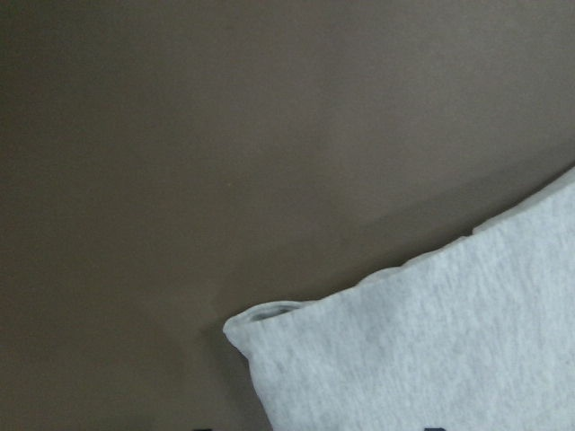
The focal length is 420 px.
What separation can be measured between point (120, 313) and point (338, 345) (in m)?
0.087

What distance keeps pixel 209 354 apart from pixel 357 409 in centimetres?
6.7

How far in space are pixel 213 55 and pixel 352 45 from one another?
0.056m

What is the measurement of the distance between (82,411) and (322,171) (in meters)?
0.132

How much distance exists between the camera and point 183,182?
0.159 meters

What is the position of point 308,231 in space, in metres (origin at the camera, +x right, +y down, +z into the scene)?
(0.008, 0.005, 0.172)

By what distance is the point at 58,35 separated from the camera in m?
0.145

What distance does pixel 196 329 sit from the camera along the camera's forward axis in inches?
6.53

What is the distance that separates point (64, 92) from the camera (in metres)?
0.147

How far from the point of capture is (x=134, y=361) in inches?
6.37

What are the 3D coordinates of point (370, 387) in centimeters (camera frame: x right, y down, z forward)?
(3.5, 7.3, 17.9)

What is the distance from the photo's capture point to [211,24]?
0.156 meters

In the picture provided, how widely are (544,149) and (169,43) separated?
0.168 metres

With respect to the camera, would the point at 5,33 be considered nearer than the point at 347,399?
Yes

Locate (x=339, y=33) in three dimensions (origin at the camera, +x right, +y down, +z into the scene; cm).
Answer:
(2.0, -7.3, 16.6)

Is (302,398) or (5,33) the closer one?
(5,33)

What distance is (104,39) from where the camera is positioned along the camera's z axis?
0.487 ft

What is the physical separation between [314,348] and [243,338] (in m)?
0.030

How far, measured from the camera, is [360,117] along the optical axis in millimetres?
172

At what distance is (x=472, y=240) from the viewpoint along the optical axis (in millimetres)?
178

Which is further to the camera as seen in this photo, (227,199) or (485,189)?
(485,189)
